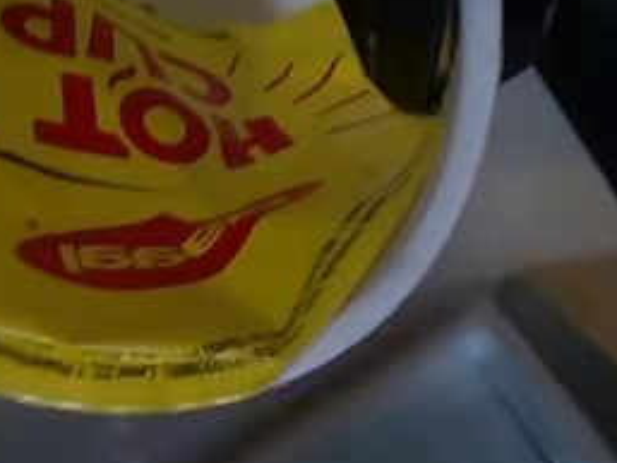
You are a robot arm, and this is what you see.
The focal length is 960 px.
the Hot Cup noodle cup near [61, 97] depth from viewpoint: 13.0 cm
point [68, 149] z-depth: 12.3 cm
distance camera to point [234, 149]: 13.7 cm
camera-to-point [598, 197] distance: 65.3 cm
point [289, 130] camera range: 14.4 cm
